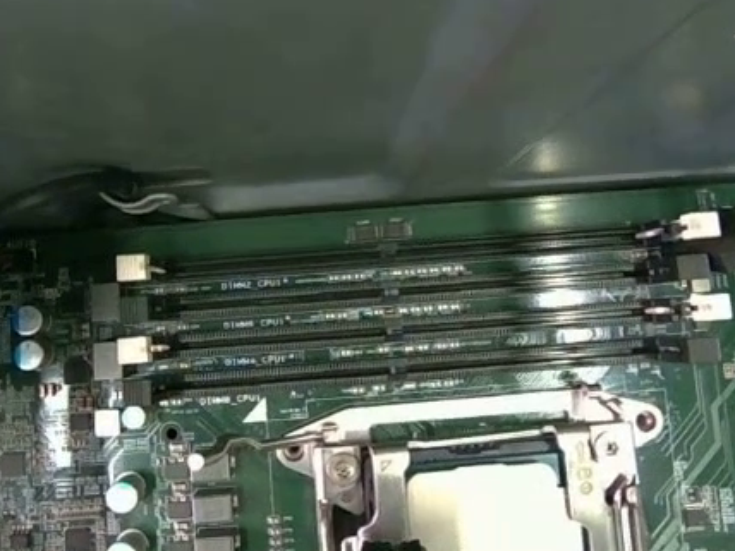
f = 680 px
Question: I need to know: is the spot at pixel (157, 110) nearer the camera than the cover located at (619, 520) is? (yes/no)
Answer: Yes

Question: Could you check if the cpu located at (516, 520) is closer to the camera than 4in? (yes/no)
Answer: No

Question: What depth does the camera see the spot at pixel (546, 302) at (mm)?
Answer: Somewhere near 188mm.

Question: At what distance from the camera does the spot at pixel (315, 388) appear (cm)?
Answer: I'd say 18.2cm.

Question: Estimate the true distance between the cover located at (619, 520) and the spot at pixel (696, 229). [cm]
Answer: It's about 7.7cm.

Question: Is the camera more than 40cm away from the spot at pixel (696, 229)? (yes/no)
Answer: No

